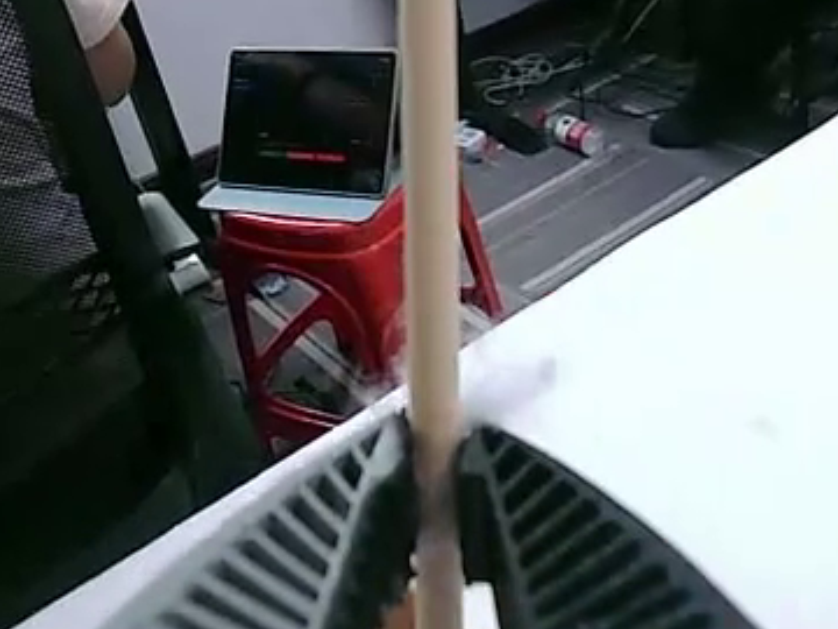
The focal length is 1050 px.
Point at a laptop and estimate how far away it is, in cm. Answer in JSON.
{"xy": [308, 112], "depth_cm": 134.5}
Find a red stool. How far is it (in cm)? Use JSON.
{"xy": [350, 264], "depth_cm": 130.3}
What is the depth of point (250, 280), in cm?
139.4
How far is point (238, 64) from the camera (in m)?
1.37
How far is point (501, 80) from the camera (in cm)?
256.6
